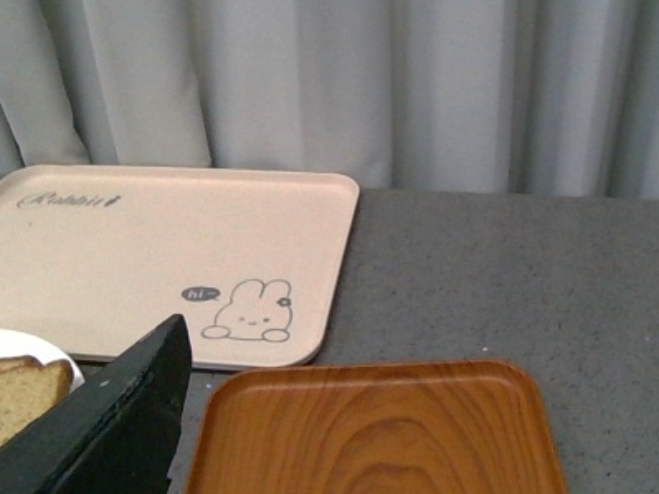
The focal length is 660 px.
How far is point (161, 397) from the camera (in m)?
0.09
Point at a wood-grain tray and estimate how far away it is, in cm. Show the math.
Pixel: (417, 465)
Edge pixels: (194, 465), (559, 465)
Apparent size = 559 - 194 = 365 px
Real size ≈ 22.0 cm
Depth = focal length * real size / apparent size = 660 * 22.0 / 365 = 39.8 cm
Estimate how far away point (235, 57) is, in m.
0.62
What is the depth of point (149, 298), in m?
0.54
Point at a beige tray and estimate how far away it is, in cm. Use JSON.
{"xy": [75, 256], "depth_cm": 58.8}
